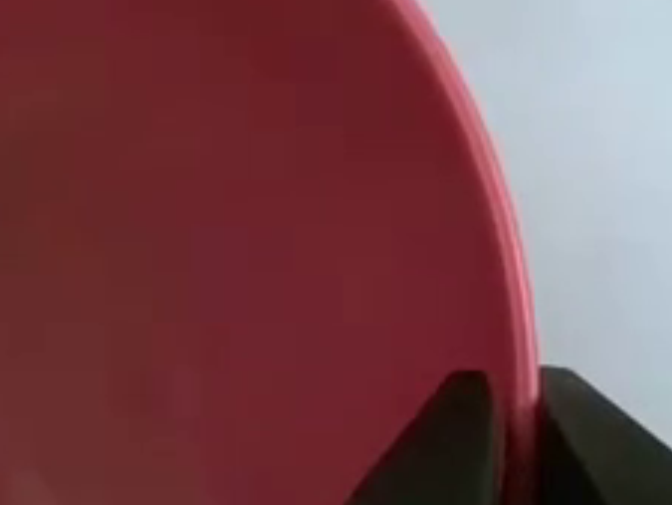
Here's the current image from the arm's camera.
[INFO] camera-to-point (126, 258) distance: 159 millimeters
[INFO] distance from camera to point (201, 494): 155 millimeters
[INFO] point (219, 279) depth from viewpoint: 152 millimeters
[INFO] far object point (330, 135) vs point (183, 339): Point (183, 339)
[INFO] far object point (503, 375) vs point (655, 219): Point (655, 219)
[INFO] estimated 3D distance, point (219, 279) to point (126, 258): 18 millimeters
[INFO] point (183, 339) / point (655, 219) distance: 170 millimeters
